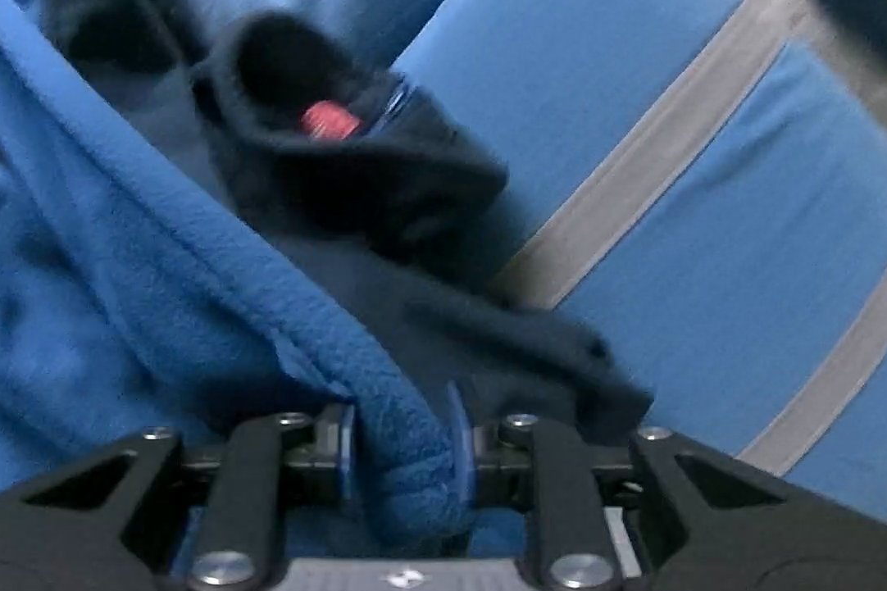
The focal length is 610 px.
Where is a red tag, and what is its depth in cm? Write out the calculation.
Location: (325, 119)
Endpoints: (302, 118), (361, 122)
Span in the image = √((361 - 302)² + (122 - 118)²) = 59 px
Physical span ≈ 3.8 cm
Depth = focal length · physical span / span in the image = 610 · 3.8 / 59 = 39.3 cm
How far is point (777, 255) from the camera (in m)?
0.361
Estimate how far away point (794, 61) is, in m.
0.369
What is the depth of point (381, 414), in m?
0.120
